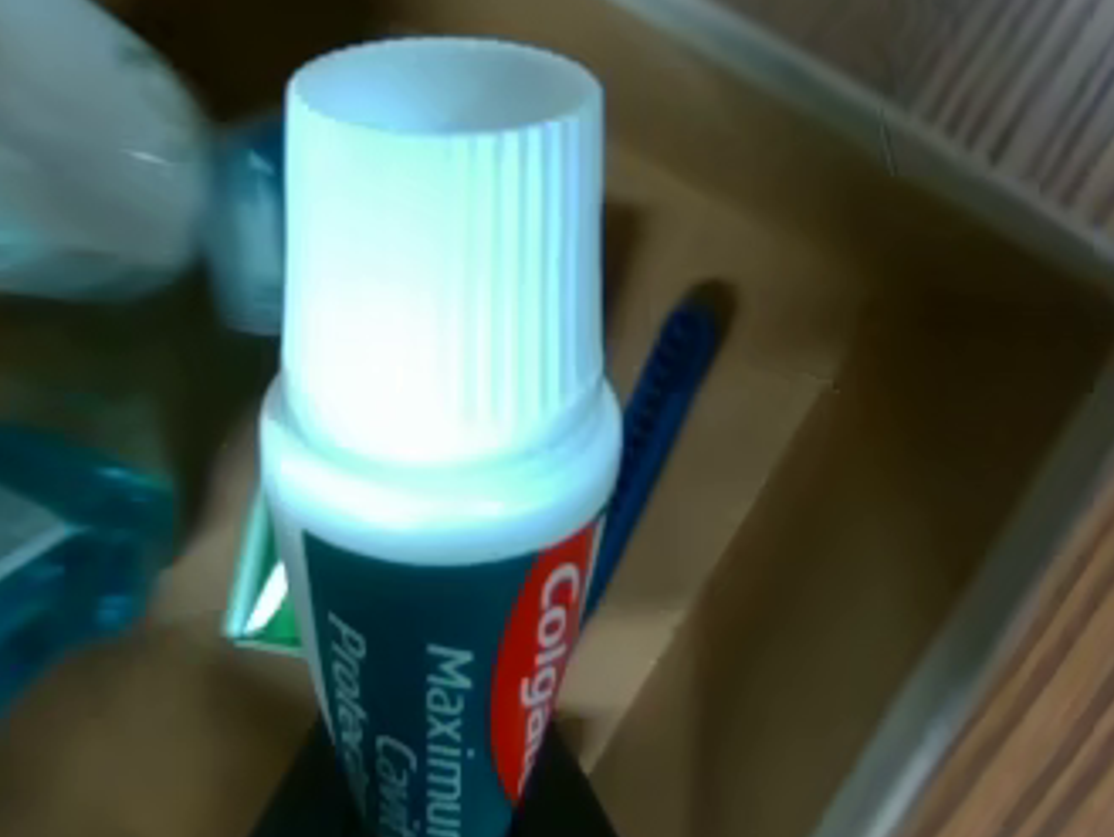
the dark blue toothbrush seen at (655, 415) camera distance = 234 mm
